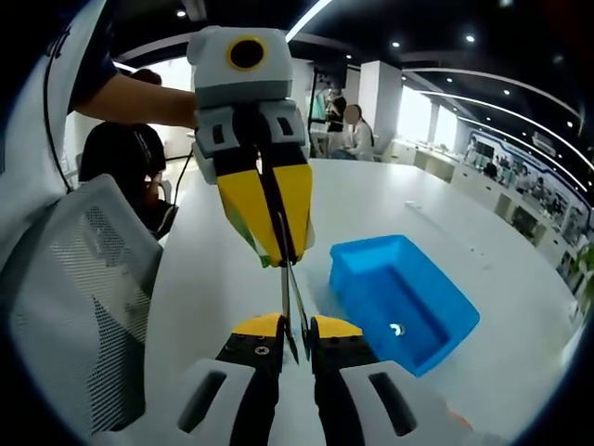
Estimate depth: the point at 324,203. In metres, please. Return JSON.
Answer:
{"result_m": 0.44}
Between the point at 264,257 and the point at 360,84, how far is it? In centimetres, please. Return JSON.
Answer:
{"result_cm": 473}
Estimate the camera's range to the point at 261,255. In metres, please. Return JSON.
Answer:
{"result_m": 0.08}
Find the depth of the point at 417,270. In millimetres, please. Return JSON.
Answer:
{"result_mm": 222}
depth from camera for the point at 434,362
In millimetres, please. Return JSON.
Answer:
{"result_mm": 98}
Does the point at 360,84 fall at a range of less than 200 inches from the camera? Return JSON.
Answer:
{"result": true}
